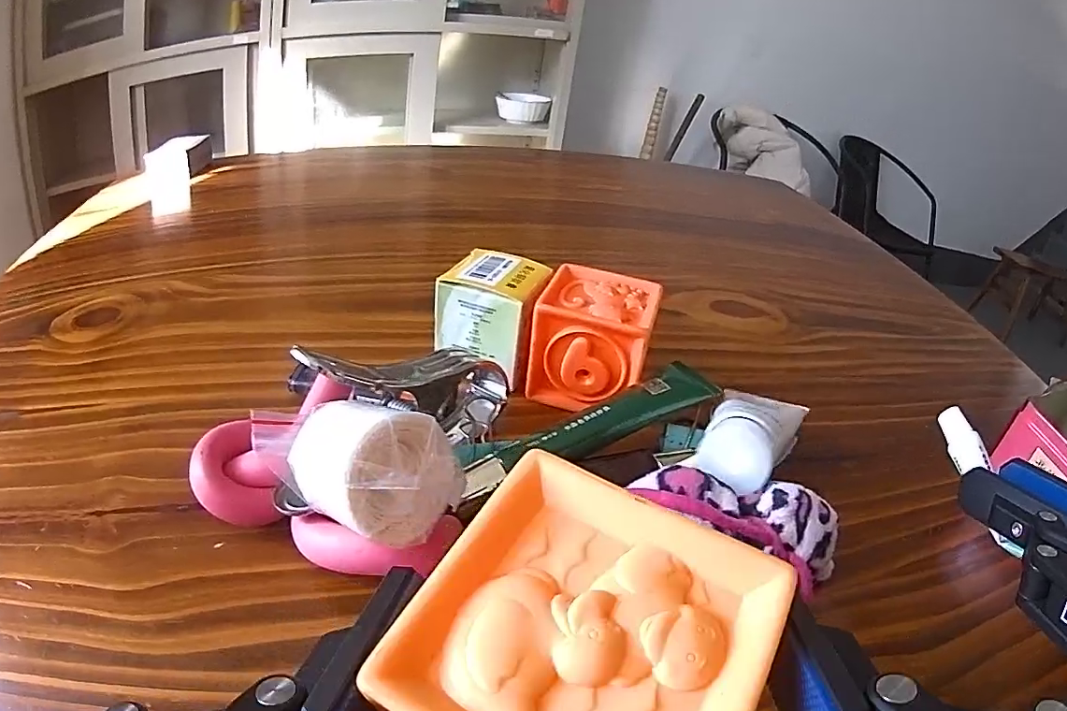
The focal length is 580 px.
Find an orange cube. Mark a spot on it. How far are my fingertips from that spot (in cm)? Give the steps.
Where the fingertips would meet: pixel (586, 574), depth ≈ 13.1 cm
Orange cube: pixel (595, 319), depth ≈ 24.9 cm
Forward = object depth - fingertip depth = 24.9 - 13.1 = 11.8 cm
Right of the fingertips ≈ 0.4 cm
Down from the fingertips ≈ -8.0 cm
Total distance = √(forward² + right² + down²) = √(11.8² + 0.4² + (-8.0)²) = 14.3 cm
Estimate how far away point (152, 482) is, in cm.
19.7
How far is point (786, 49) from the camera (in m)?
1.872
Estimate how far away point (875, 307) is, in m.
0.471
